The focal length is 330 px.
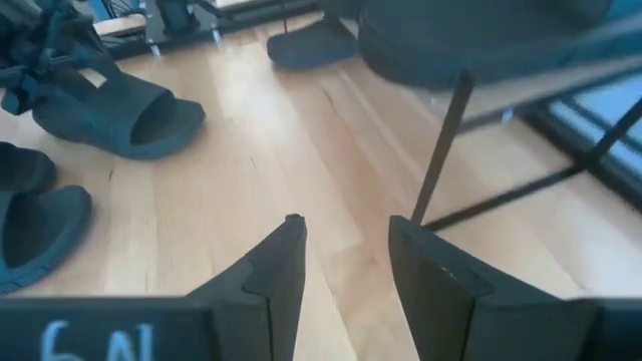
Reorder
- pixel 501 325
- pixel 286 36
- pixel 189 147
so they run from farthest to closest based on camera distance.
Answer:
pixel 286 36 > pixel 189 147 > pixel 501 325

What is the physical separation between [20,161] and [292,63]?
1.178 ft

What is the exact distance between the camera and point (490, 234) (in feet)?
0.990

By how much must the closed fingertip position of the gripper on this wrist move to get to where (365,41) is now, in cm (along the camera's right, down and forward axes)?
(1.8, -10.3, 8.9)

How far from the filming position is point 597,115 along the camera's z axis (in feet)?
1.148

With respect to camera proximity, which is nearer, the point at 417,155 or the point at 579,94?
the point at 579,94

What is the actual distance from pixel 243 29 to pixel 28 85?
35.4 centimetres

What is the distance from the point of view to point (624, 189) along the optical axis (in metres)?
0.310

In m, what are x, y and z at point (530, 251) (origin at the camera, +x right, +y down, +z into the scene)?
(0.189, 0.064, 0.288)

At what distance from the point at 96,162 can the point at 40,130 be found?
5.31 inches

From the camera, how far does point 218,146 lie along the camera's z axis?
40.5 cm

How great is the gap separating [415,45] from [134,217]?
32.1 cm

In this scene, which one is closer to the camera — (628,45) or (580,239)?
(628,45)

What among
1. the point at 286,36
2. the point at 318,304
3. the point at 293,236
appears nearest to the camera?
the point at 293,236

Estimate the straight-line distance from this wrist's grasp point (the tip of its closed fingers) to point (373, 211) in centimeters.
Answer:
22.2

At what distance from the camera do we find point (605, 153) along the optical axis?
31.9 centimetres

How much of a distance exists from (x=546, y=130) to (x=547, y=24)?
222mm

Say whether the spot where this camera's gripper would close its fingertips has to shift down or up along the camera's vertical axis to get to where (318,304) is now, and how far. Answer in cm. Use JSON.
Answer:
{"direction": "down", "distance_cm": 8.6}

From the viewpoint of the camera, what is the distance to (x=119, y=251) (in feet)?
1.044

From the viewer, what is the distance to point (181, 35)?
56.2cm

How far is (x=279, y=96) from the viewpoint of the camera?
1.512 feet

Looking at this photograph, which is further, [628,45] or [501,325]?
[628,45]

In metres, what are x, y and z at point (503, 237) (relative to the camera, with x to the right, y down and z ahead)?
(0.170, 0.053, 0.299)

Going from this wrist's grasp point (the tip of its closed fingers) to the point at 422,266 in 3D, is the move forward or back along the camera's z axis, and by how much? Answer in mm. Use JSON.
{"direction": "back", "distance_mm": 31}

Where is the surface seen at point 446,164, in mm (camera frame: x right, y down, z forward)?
(141, -16, 359)

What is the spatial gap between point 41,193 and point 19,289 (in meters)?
0.118

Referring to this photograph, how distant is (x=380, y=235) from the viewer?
309 millimetres
